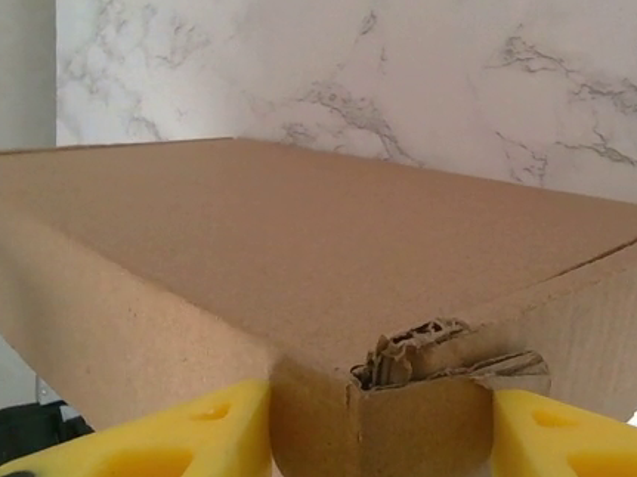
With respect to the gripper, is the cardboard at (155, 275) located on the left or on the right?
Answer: left
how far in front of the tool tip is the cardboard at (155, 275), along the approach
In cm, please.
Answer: 2.9
